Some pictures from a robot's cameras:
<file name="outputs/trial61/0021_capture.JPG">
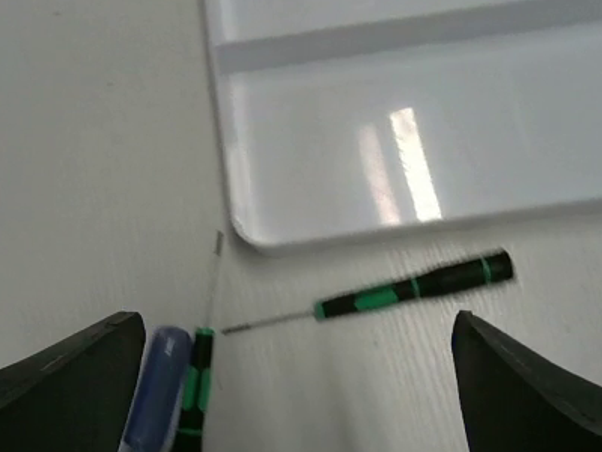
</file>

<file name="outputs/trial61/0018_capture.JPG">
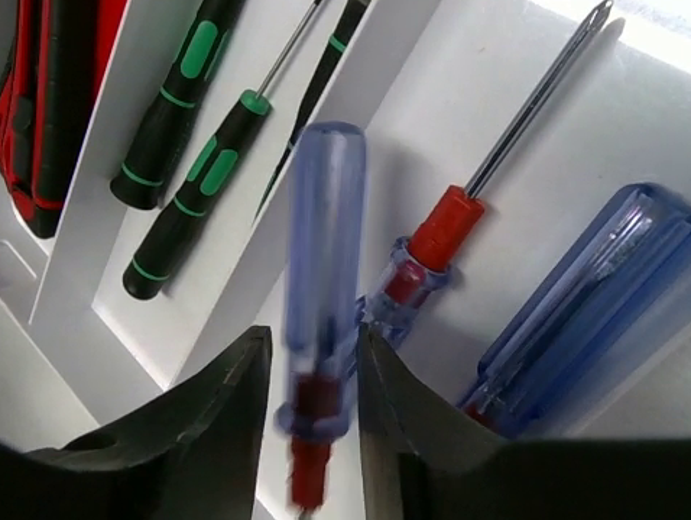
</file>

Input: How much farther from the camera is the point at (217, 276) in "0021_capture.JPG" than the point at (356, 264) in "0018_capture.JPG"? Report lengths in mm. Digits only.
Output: 159
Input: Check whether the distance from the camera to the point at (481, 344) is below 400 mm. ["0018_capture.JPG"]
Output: Yes
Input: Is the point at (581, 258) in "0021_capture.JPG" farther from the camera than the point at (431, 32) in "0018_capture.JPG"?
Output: Yes
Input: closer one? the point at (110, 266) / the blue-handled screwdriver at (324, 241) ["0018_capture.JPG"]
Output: blue-handled screwdriver at (324, 241)
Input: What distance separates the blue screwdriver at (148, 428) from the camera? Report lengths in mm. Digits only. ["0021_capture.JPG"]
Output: 280
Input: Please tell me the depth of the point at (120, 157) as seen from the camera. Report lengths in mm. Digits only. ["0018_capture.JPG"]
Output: 223
